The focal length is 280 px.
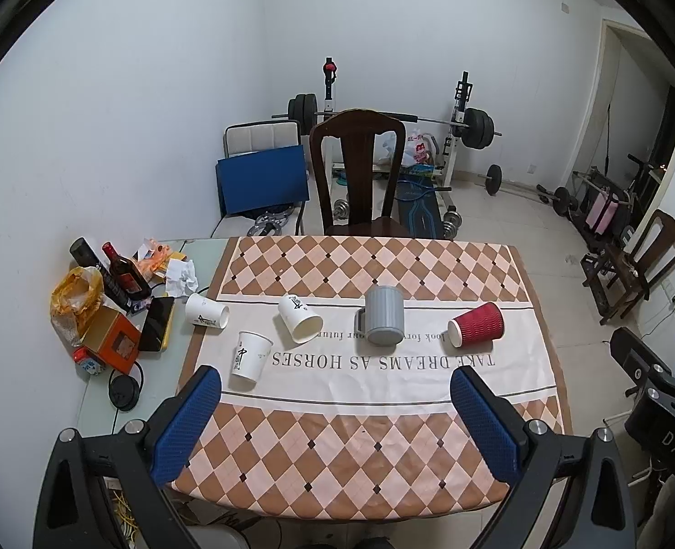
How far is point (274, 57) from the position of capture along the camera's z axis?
5.437 feet

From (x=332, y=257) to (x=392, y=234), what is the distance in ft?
2.102

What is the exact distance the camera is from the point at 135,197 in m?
0.674

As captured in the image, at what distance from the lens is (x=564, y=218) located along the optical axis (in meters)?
2.209

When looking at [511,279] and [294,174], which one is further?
[294,174]

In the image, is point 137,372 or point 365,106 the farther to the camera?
point 365,106

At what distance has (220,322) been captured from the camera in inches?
23.11

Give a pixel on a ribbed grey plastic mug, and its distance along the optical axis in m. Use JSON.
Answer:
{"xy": [384, 316], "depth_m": 0.534}

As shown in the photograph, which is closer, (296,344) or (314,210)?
(296,344)

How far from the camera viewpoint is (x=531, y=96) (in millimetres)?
1665

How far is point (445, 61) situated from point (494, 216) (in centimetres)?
138.7

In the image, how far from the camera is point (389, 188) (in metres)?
1.285

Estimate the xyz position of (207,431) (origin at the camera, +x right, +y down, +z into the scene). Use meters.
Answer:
(-0.254, 0.304, 0.439)

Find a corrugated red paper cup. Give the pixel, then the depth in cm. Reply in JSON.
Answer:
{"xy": [476, 325], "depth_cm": 52.0}

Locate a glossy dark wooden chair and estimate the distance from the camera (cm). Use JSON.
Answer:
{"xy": [360, 158], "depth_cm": 113.8}

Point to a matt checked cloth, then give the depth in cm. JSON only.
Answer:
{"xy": [368, 437], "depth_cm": 44.4}

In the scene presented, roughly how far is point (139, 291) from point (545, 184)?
349.4 cm

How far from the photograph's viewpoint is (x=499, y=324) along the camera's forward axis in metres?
0.512

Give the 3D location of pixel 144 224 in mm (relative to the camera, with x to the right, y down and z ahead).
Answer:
(-625, -169, 742)

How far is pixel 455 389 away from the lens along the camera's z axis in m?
0.112

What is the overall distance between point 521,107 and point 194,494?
309.4 cm
